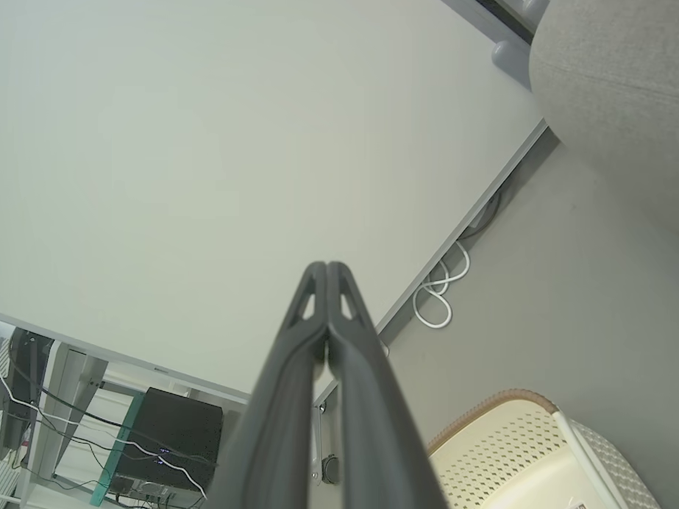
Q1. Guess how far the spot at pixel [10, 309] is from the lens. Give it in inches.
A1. The range from the camera to the spot at pixel [10, 309] is 29.8 in.

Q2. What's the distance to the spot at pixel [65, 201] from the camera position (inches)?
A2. The distance between the lens and the spot at pixel [65, 201] is 25.6 in.

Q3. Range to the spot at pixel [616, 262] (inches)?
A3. Looking through the camera, the spot at pixel [616, 262] is about 20.8 in away.

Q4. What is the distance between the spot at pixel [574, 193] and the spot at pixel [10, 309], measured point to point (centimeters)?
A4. Measured in 3D, the distance from the spot at pixel [574, 193] to the spot at pixel [10, 309] is 117.7 cm.

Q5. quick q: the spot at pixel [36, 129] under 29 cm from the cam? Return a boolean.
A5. False

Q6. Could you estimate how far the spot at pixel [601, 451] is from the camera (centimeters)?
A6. In this image, the depth of the spot at pixel [601, 451] is roughly 34.5 cm.

